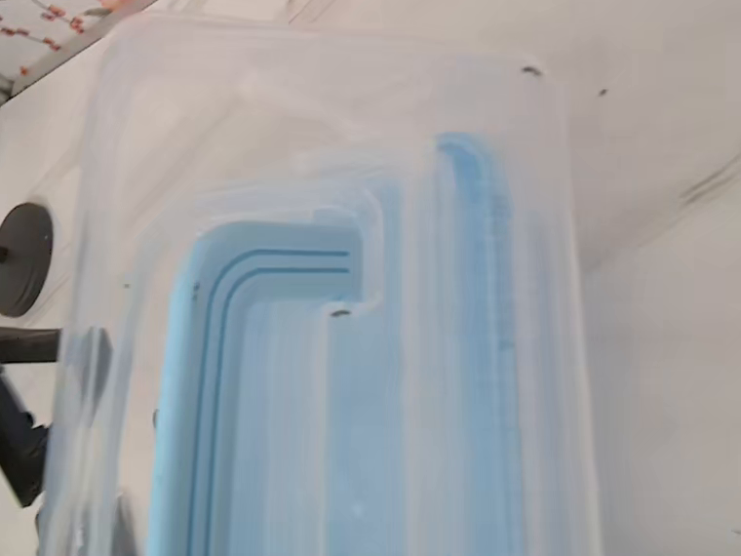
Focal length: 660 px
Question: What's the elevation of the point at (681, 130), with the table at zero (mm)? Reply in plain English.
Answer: The point at (681, 130) is 0 mm above the table.

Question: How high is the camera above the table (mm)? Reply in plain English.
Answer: The lens's height over the table is 295 mm.

